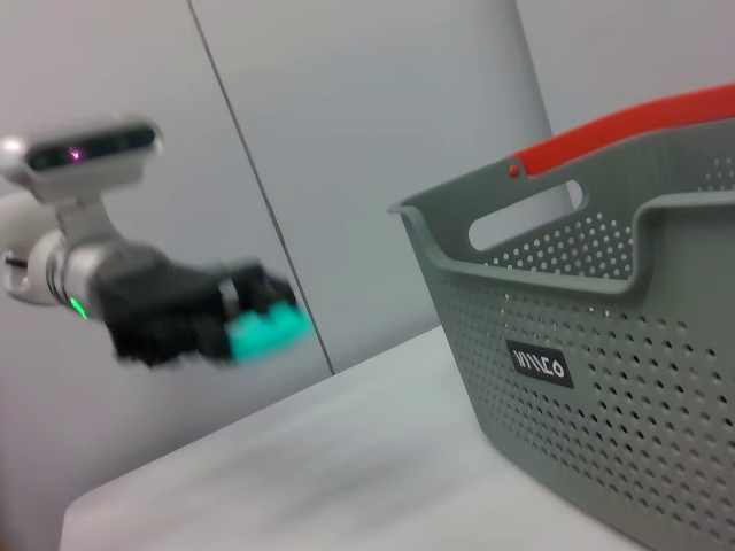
Give the depth of the spot at column 21, row 40 relative to the camera. (in centimeters) Just the number.
=> 71.9
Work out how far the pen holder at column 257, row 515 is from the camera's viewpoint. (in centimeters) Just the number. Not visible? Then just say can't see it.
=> can't see it
Work out how far the spot at column 658, row 231 is from the camera's viewpoint. (in centimeters) Just the number.
=> 25.8
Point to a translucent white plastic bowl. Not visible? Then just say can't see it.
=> can't see it
